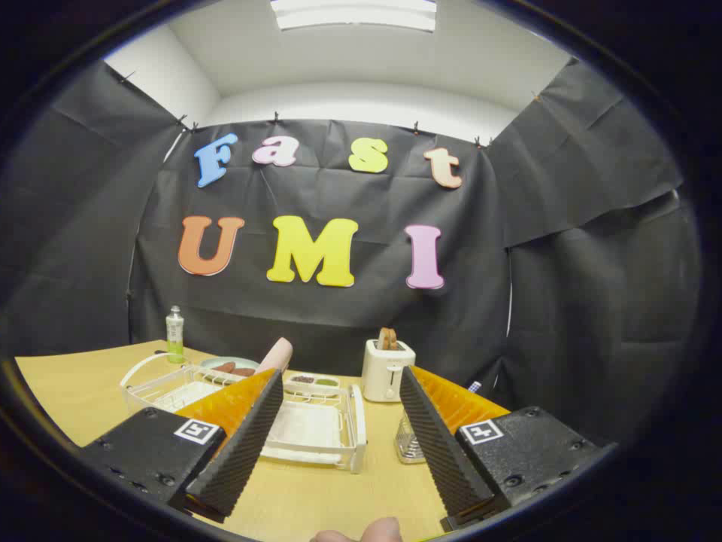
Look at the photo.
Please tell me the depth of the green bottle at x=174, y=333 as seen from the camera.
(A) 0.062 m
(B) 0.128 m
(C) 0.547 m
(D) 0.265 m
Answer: (C) 0.547 m
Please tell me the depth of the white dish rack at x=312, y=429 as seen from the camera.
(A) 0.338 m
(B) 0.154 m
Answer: (A) 0.338 m
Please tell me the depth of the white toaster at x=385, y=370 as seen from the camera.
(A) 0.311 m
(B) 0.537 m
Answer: (B) 0.537 m
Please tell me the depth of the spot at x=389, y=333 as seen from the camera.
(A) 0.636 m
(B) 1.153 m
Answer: (A) 0.636 m
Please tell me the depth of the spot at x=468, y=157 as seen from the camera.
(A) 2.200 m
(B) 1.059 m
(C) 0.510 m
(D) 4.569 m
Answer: (B) 1.059 m
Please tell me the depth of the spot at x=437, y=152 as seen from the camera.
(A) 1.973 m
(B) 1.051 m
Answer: (B) 1.051 m
